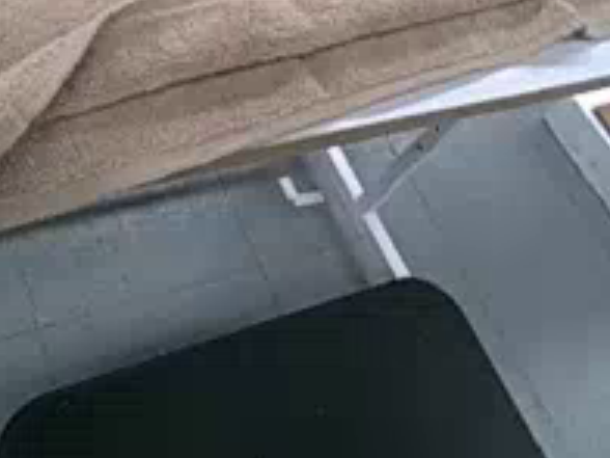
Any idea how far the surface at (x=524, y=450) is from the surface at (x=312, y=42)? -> 673 millimeters
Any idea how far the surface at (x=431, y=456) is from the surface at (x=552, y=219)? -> 976 millimeters
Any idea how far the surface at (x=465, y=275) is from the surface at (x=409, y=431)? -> 687 millimeters
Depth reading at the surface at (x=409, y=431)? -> 788 millimeters
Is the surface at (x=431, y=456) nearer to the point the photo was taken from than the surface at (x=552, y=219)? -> yes
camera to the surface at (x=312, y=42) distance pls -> 303 millimeters
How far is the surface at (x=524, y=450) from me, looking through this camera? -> 833 millimeters
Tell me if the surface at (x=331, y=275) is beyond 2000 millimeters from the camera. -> no
